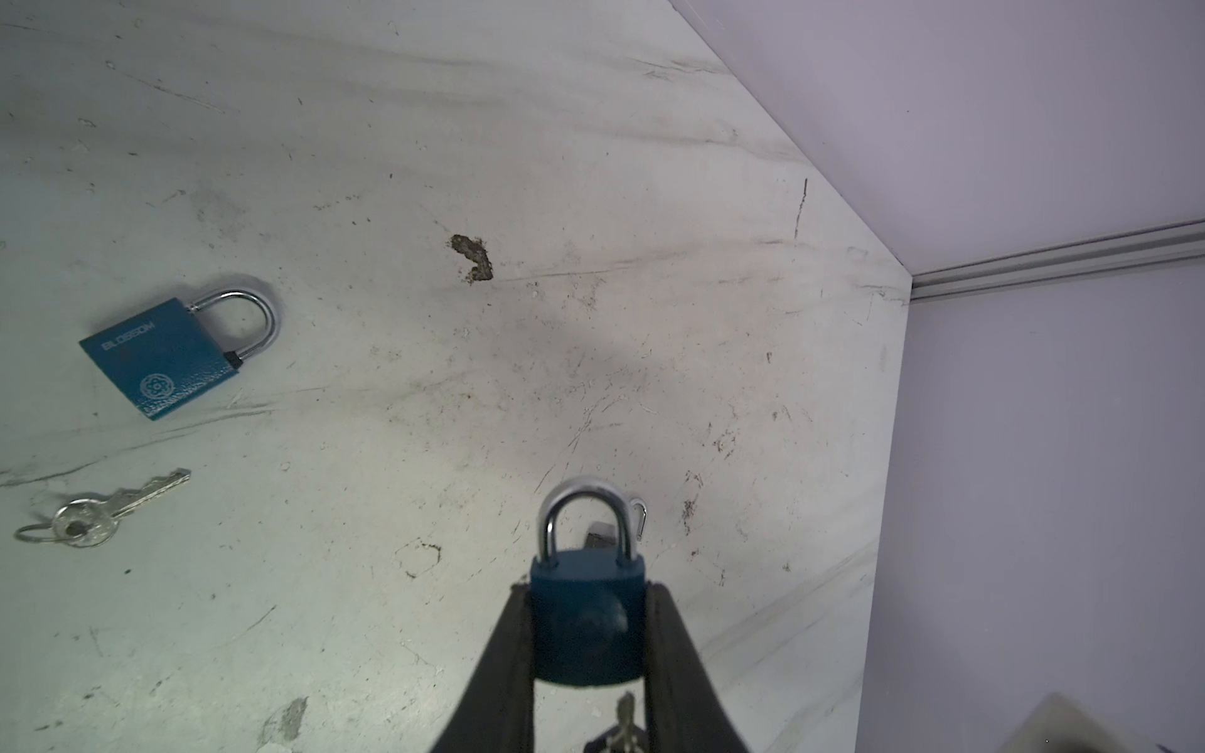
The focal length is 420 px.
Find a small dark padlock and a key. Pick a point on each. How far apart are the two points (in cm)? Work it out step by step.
Small dark padlock: pixel (587, 584), depth ≈ 8.4 cm
Key: pixel (90, 513), depth ≈ 17.5 cm
Difference in the image plane ≈ 20.8 cm
Depth difference = 17.5 − 8.4 = 9.1 cm
Distance = √(difference in the image plane² + depth difference²) = √(20.8² + 9.1²) = 22.7 cm
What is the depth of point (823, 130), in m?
0.46
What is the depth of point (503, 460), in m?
0.27
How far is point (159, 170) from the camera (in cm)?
19.0
